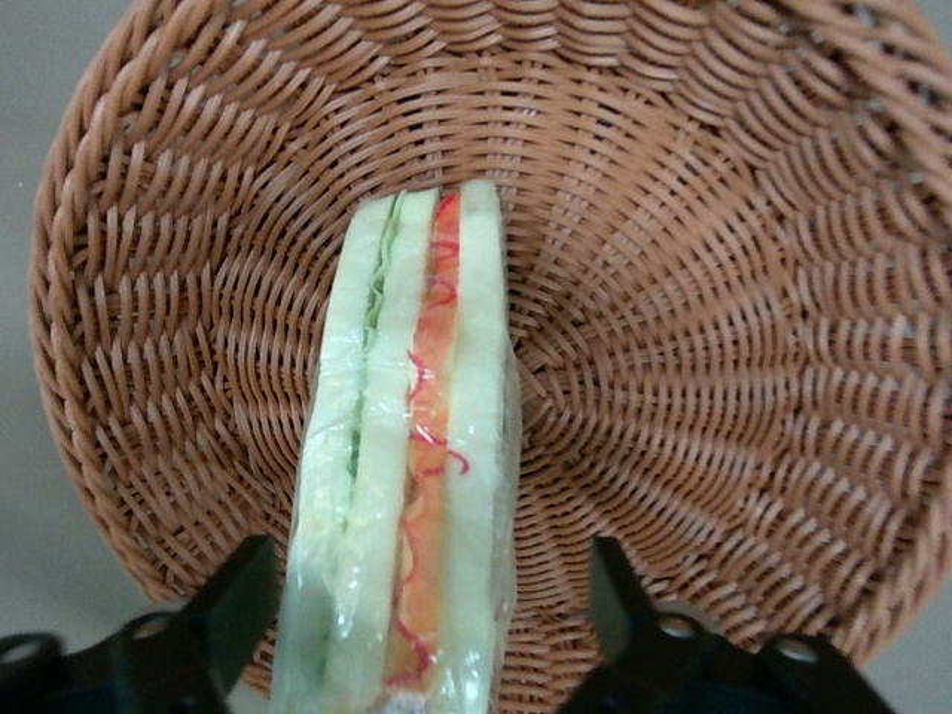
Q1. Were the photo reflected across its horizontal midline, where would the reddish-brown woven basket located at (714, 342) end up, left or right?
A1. right

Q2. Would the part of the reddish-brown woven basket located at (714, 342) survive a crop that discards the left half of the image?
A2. yes

